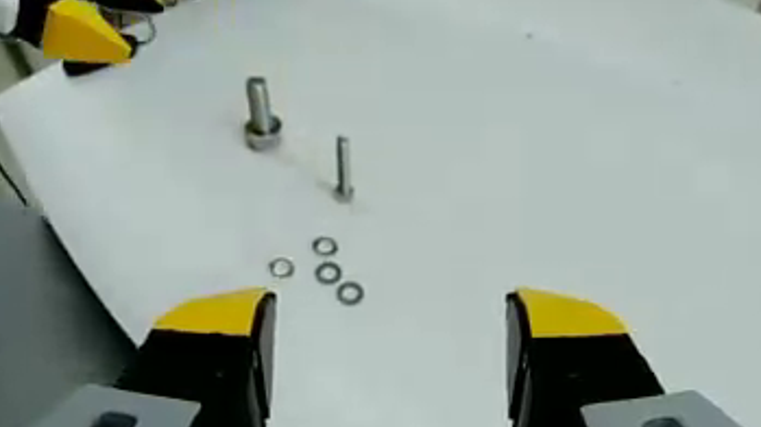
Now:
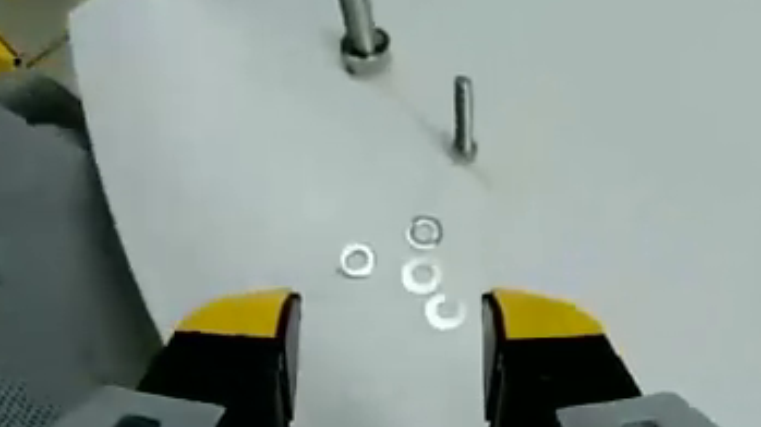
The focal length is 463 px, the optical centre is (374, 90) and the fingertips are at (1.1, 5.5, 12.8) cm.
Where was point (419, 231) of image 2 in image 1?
[321, 247]
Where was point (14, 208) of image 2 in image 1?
out of view
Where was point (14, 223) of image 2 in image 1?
out of view
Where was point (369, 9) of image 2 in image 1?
[267, 100]
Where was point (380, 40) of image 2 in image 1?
[274, 123]
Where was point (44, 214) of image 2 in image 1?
[7, 257]
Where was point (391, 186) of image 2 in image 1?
[295, 220]
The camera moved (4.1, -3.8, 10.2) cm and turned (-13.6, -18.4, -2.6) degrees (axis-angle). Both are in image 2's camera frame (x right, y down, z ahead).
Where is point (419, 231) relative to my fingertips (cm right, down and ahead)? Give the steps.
Match in image 1: (321, 247)
Lens distortion: small
Without the rotation = (321, 247) rotated by (13.6, 18.4, 2.6) degrees = (466, 133)
Disparity in y = 133 - 231 = -98 px
Pixels from centre = 133 - 90 = 43 px
Depth = (focal length * move down - pixels from centre * move ahead) / disparity = (463 * (-3.8) - 43 * 10.2) / (-98) = (-1759.4 - 438.6) / (-98) = -2198 / (-98) = 22.4 cm
Right of the camera: about 2.3 cm
Down from the camera: about 7.1 cm
Offset = (right, down, depth) - fingertips = (2.3, 7.1, 22.4) - (1.1, 5.5, 12.8) = (1.2, 1.6, 9.6) cm
Is that point where the fingertips would close? no
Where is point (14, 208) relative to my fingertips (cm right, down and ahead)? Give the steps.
Match in image 1: out of view, so can't triangulate
Estimated depth: about 22.1 cm
Right of the camera: about -23.0 cm
Down from the camera: about 7.5 cm
Offset = (right, down, depth) - fingertips = (-23.0, 7.5, 22.1) - (1.1, 5.5, 12.8) = (-24.1, 2.0, 9.3) cm
Is that point where the fingertips would close? no
